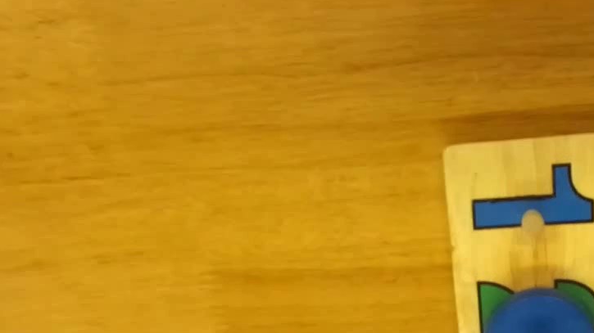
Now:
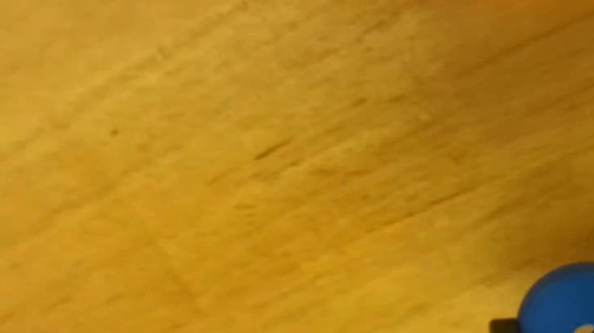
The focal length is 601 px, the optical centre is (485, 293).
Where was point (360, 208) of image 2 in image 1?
[4, 161]
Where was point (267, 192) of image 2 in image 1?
out of view
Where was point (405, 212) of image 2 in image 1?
[42, 178]
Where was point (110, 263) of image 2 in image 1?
out of view
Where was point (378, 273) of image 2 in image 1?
[9, 222]
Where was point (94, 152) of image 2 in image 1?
out of view
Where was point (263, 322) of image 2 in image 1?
out of view
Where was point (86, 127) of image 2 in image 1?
out of view
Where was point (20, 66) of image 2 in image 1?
out of view
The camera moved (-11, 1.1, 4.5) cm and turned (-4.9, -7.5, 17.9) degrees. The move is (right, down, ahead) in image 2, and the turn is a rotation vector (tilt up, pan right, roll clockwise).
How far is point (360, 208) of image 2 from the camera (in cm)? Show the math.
Match in image 1: (4, 161)
Lens distortion: small
With the camera's turn undone = (4, 161) rotated by (4.9, 7.5, -17.9) degrees = (93, 253)
Parallax in x = 93 - 360 = -267 px
Pixels from centre = 93 - 485 = -392 px
Depth = (focal length · move right - pixels from centre · move ahead) / parallax = (601 · (-11) - (-392) · 4.5) / (-267) = (-6611 - (-1764)) / (-267) = -4847 / (-267) = 18.2 cm
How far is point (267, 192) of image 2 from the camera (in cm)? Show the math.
Match in image 1: out of view, so can't triangulate
Depth ≈ 18.5 cm
